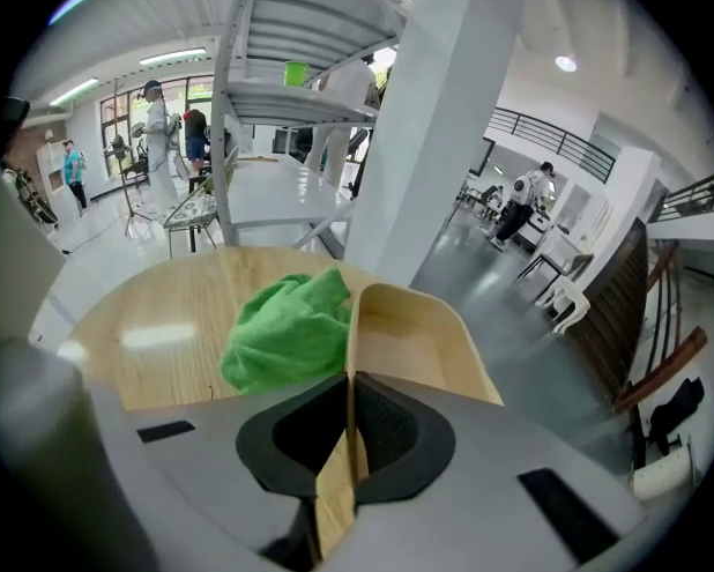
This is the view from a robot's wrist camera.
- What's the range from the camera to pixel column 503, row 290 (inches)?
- Approx. 58.3 in
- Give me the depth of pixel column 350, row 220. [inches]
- Approx. 27.9 in
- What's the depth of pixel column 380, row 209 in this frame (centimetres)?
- Approx. 50.1 cm
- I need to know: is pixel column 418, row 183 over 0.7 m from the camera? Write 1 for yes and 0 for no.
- 0
